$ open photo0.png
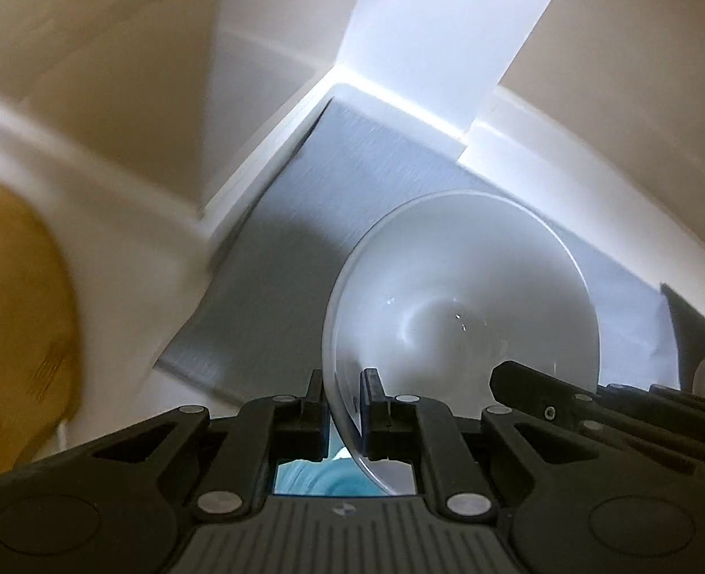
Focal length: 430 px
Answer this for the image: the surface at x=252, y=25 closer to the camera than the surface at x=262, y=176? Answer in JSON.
{"value": true}
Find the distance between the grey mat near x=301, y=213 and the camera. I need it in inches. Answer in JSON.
{"value_in": 12.7}
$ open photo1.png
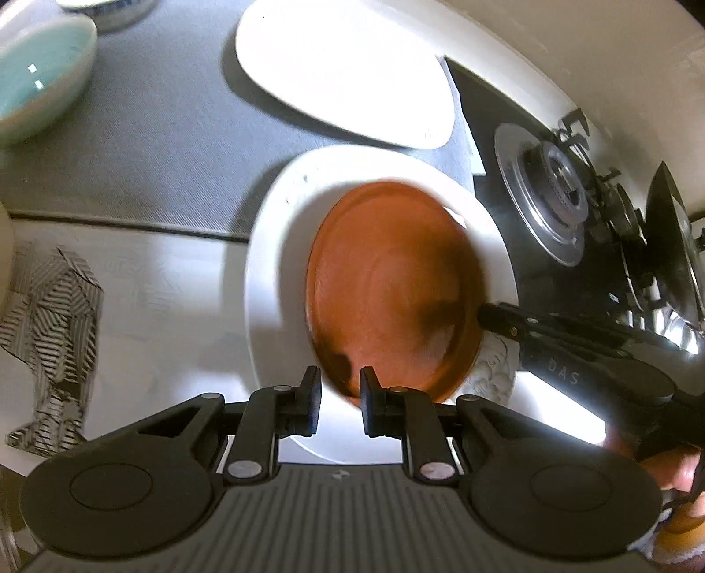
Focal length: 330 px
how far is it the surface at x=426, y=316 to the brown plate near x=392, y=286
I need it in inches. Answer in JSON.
{"value_in": 1.3}
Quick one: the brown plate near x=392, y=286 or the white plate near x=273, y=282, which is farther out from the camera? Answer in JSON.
{"value": "brown plate"}
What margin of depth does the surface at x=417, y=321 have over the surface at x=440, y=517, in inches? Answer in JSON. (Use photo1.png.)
{"value_in": 6.2}
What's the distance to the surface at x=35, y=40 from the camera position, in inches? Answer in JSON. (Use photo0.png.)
{"value_in": 6.3}
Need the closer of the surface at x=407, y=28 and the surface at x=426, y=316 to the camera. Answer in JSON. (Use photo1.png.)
{"value": "surface at x=426, y=316"}
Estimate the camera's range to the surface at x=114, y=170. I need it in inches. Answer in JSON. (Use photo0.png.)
{"value_in": 9.2}
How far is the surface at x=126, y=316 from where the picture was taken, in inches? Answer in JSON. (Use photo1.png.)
{"value_in": 5.9}
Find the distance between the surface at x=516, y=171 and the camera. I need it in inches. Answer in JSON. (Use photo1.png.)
{"value_in": 13.1}
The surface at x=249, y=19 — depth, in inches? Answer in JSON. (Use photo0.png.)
{"value_in": 6.7}
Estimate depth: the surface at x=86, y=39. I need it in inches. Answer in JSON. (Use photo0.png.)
{"value_in": 6.0}
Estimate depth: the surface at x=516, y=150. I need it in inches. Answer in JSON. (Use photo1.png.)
{"value_in": 13.4}
